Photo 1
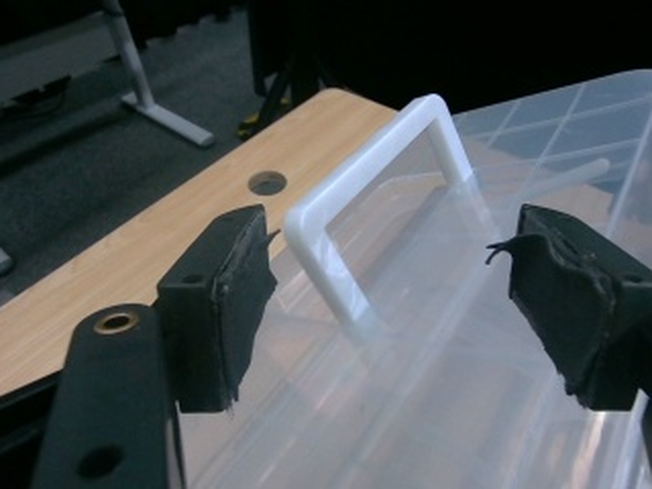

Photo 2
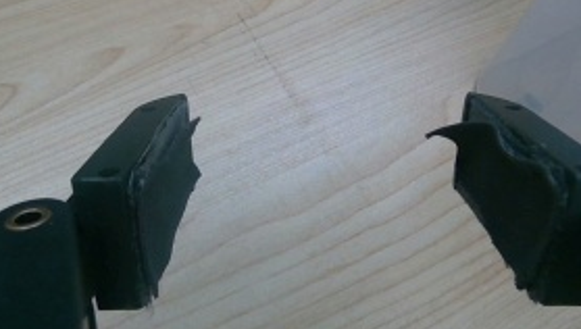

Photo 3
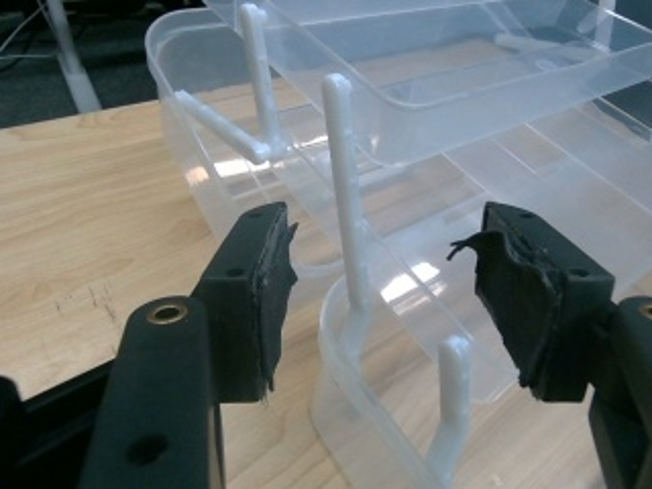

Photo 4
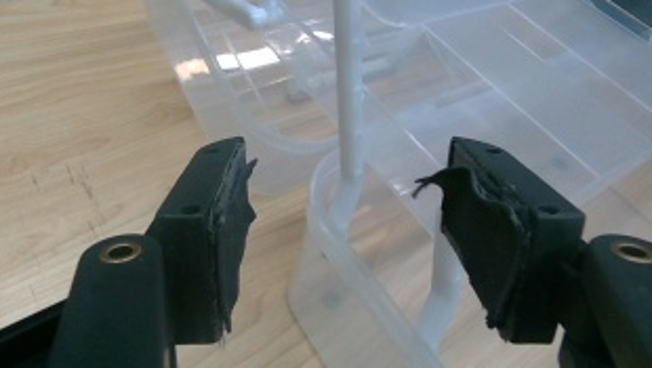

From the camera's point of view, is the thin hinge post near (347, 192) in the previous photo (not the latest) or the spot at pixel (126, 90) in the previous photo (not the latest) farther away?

The spot at pixel (126, 90) in the previous photo (not the latest).

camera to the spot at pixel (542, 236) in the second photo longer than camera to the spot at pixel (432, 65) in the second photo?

No

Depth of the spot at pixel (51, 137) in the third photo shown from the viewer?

It's roughly 1.3 feet from the lens.

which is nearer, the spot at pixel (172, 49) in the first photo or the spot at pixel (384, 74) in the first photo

The spot at pixel (384, 74) in the first photo is closer to the camera.

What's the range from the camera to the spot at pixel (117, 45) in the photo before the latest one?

Approximately 5.7 feet.

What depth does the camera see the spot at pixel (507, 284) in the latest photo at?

It's about 0.3 feet away.

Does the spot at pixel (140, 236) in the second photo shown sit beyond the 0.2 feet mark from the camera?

Yes

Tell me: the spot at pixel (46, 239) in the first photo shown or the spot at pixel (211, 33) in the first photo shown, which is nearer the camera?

The spot at pixel (46, 239) in the first photo shown, by the look of it.

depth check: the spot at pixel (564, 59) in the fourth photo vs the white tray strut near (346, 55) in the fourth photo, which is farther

The spot at pixel (564, 59) in the fourth photo is more distant.

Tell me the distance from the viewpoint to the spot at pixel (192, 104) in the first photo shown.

It's 6.2 feet away.

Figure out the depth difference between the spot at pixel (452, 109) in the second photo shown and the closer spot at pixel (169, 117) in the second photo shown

It's 0.4 feet farther away.

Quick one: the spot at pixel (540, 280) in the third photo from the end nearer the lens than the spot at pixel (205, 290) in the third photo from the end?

Yes

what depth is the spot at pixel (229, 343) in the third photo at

Looks like 0.3 feet.

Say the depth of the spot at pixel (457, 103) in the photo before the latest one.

Around 0.5 feet.

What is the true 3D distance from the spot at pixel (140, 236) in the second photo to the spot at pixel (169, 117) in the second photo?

~0.1 feet

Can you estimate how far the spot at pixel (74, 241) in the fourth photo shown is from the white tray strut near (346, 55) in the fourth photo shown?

I'd say 0.7 feet.

